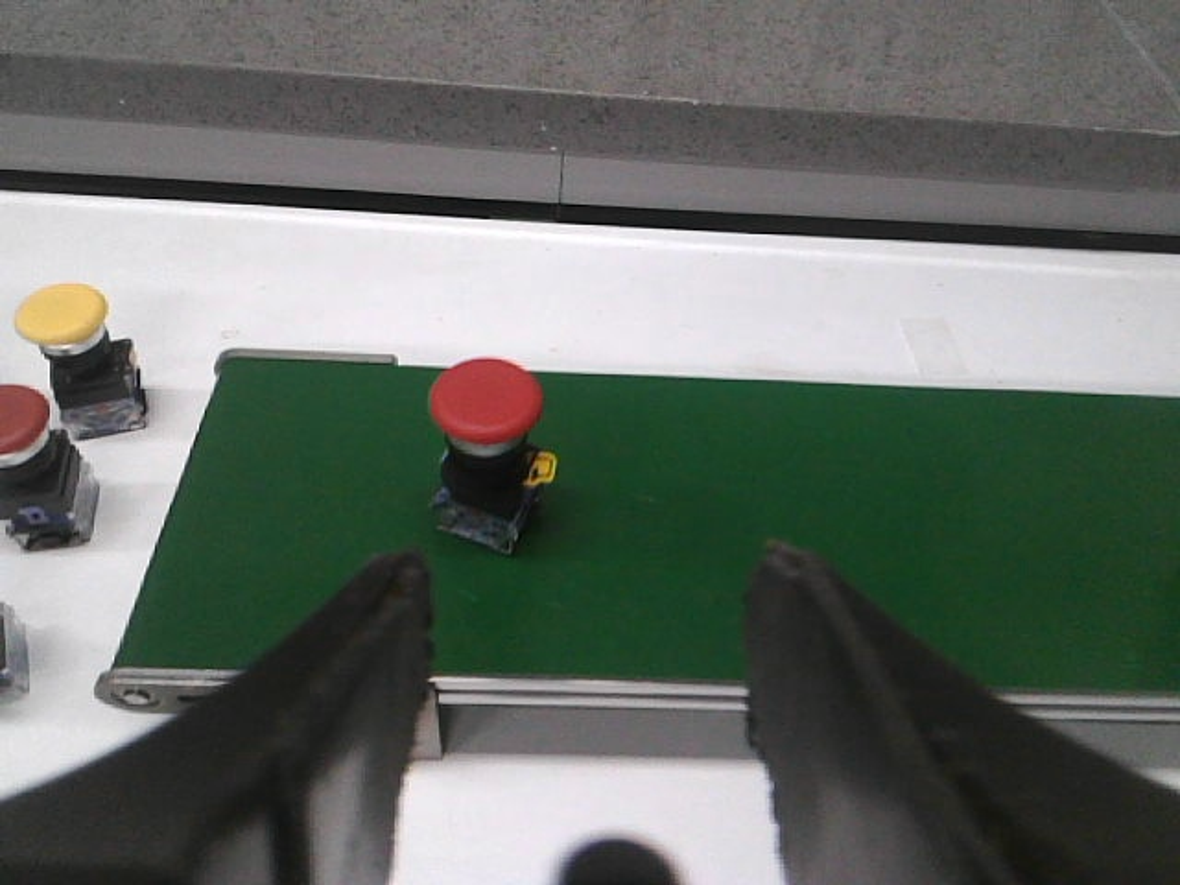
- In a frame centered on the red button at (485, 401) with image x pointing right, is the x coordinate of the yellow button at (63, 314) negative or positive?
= negative
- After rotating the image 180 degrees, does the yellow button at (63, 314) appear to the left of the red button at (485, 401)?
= no
